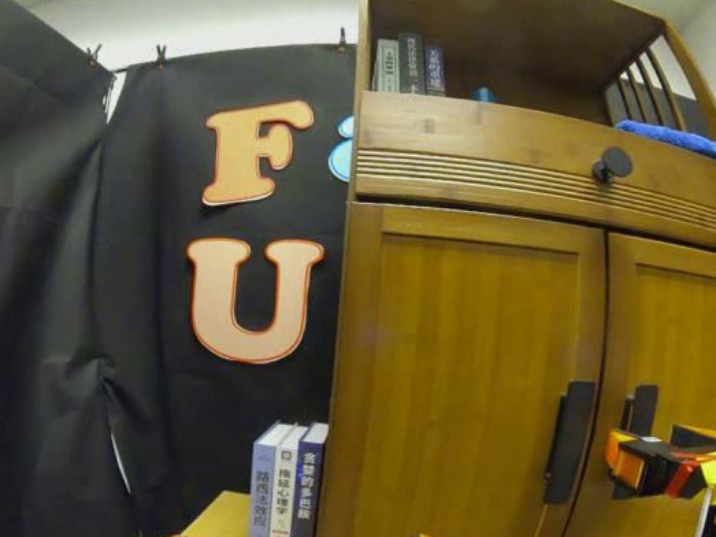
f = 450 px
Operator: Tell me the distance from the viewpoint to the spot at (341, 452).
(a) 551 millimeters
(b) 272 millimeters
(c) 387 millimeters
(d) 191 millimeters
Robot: (c)
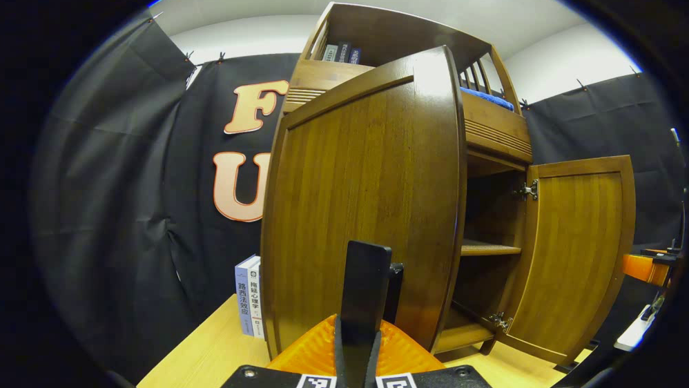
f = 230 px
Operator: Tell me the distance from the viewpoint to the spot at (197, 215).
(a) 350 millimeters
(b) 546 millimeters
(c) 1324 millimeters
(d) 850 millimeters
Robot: (d)
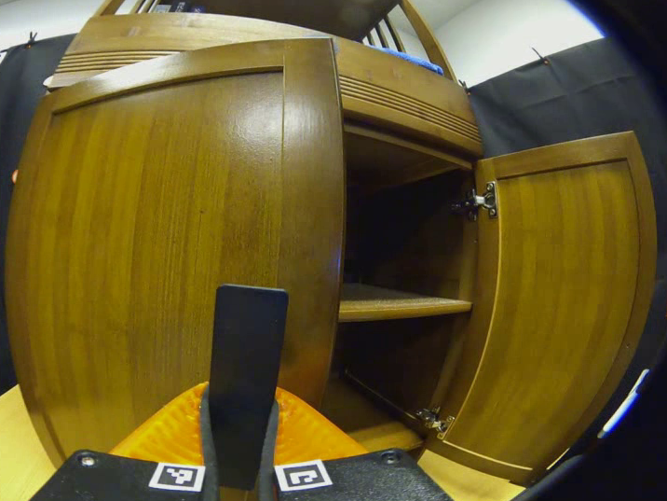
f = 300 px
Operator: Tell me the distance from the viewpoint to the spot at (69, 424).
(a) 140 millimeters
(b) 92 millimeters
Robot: (a)
